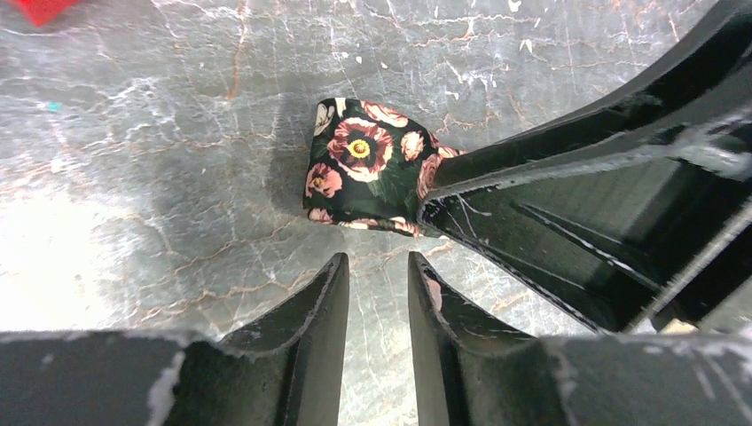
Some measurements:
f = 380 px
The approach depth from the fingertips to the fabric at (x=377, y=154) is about 2.3 cm.
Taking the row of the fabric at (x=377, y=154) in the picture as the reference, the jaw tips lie below it.
